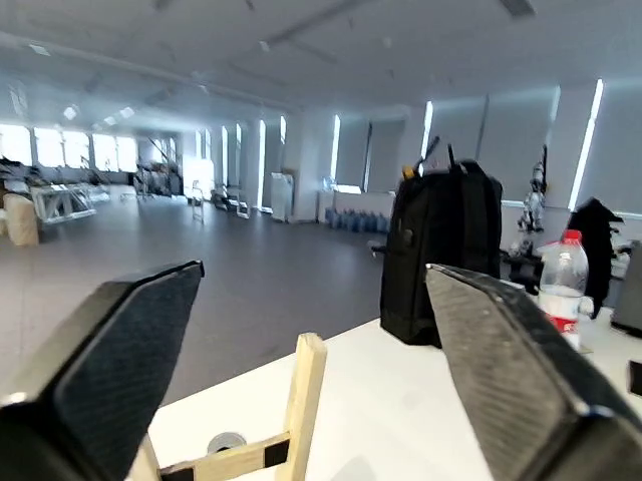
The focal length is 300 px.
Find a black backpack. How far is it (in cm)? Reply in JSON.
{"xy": [455, 192], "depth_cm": 69.5}
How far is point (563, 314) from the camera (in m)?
0.704
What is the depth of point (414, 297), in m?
0.740
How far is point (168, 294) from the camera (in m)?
0.079
